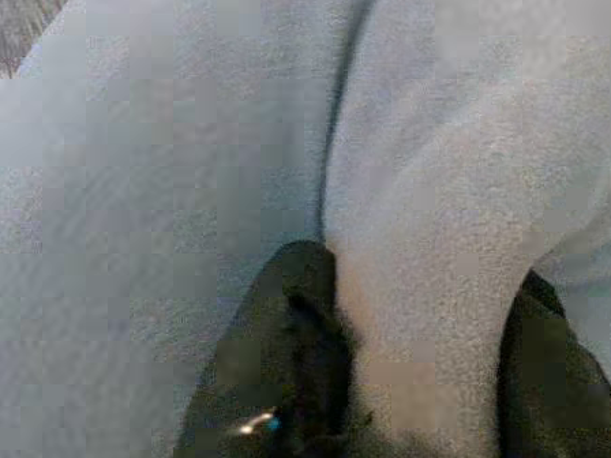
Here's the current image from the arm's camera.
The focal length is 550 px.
**Question:** I want to know how far the cloth seen at (457, 177) is from the camera. Give it in centimetres. Round it.
**Answer:** About 7 cm.

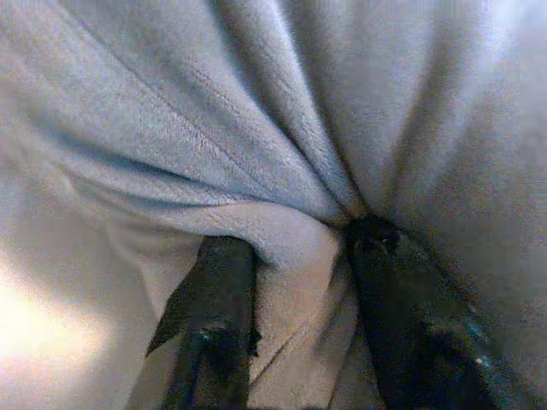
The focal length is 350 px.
**Question:** I want to know how far the grey fabric seen at (282, 128) is from the camera. Give it in centimetres. Round it.
**Answer:** About 7 cm.

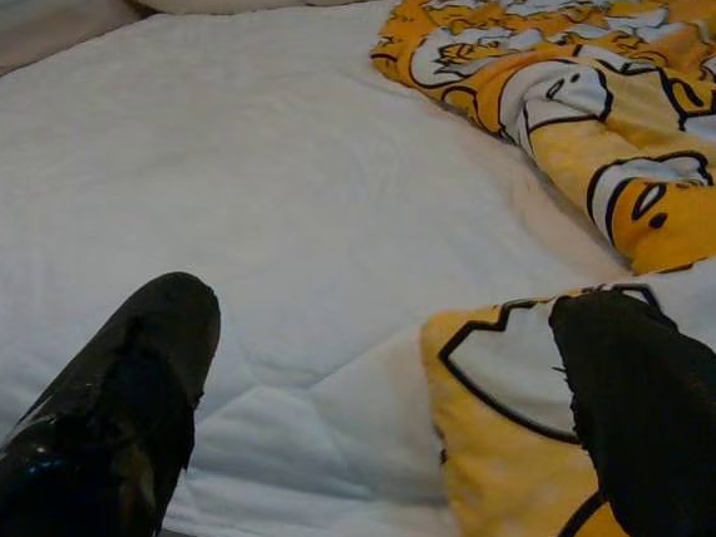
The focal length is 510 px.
**Question:** I want to know how far point (415, 97) is from the camera. Give it in centimetres. Round it.
**Answer:** About 68 cm.

